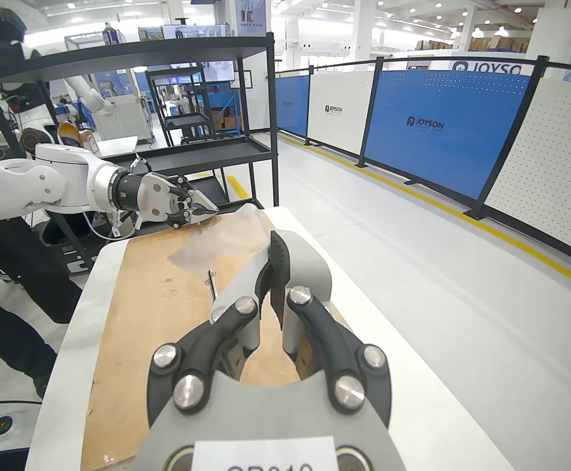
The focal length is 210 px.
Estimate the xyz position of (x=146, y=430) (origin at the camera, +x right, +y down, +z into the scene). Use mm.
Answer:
(-93, 136, 154)

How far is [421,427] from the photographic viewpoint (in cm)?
27.7

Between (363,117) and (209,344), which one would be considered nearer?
(209,344)

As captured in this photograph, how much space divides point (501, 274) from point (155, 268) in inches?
72.89

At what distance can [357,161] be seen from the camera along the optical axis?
113.19 inches

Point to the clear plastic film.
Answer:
[214,245]

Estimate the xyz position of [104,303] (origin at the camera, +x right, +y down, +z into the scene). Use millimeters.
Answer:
(-363, 133, 456)

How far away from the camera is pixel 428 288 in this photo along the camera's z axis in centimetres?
121.3

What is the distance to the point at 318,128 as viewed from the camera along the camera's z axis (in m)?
3.269

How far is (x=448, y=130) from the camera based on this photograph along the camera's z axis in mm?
1789

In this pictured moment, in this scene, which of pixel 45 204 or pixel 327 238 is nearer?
pixel 45 204

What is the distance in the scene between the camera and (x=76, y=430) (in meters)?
0.284

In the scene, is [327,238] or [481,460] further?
[327,238]

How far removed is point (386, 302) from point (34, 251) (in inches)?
57.72

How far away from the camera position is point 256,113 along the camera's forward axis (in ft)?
12.431

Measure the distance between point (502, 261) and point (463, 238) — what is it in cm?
26.6

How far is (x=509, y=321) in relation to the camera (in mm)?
1031

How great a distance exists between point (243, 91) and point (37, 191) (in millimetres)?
931
